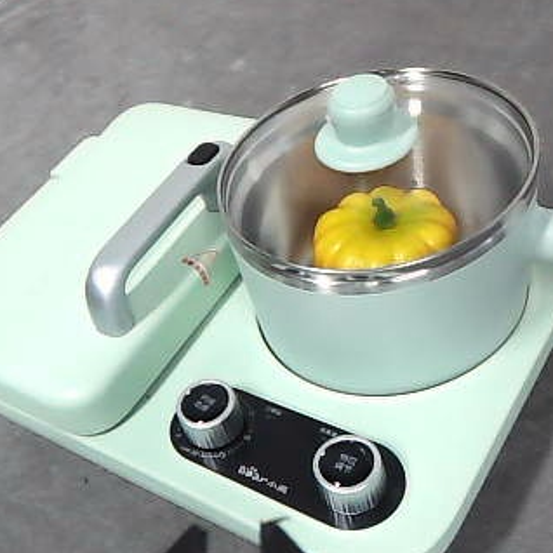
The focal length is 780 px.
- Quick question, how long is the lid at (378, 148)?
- About 0.152 meters.
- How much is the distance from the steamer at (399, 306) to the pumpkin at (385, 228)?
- About 0.075 meters.
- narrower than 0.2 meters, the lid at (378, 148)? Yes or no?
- Yes.
